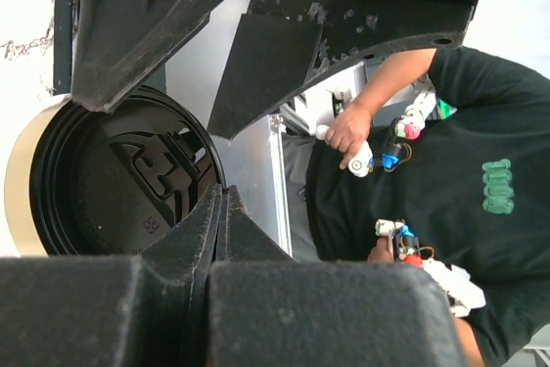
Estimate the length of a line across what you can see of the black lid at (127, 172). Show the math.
Actual size ≈ 7.7 cm
Edges: (31, 193), (215, 153)
Size in the image = √((215 − 31)² + (193 − 153)²) = 188 px
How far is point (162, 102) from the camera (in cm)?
16.8
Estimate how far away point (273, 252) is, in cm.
8.2
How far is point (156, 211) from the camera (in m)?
0.173
